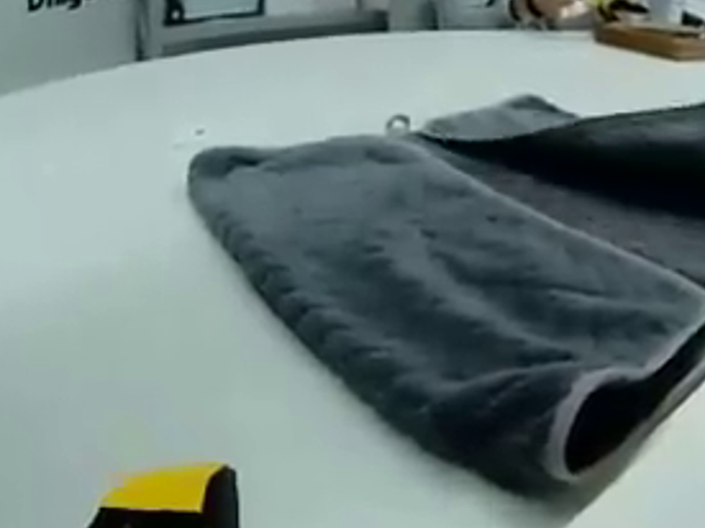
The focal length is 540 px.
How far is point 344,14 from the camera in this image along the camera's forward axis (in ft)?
7.94

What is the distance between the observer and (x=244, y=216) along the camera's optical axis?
318 mm

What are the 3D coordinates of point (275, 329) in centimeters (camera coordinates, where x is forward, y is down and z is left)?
(24.4, 2.9, 3.6)

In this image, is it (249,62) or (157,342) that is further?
(249,62)

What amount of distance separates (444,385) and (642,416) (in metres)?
0.07

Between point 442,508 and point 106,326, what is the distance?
18.0cm

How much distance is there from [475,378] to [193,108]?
20.80 inches

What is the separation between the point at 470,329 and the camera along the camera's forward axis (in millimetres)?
209

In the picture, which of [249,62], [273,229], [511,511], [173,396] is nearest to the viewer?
[511,511]

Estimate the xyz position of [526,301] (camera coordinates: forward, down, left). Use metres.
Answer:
(0.227, 0.016, -0.075)

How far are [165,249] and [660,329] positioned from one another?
26.7cm

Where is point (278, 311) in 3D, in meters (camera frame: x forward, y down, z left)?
(0.252, 0.022, 0.035)

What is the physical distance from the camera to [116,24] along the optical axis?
2.27 meters

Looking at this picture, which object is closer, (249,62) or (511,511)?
(511,511)

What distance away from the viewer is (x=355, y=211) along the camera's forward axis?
0.32m

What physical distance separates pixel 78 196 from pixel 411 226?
0.908 feet

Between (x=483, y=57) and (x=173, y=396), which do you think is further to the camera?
(x=483, y=57)

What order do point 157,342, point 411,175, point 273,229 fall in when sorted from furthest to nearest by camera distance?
point 411,175
point 273,229
point 157,342

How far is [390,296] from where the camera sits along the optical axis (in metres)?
0.24

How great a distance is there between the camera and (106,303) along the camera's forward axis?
266mm

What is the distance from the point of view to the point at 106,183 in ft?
1.35

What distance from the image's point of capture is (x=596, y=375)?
15.0 centimetres

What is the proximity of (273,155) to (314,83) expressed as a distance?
1.136 ft
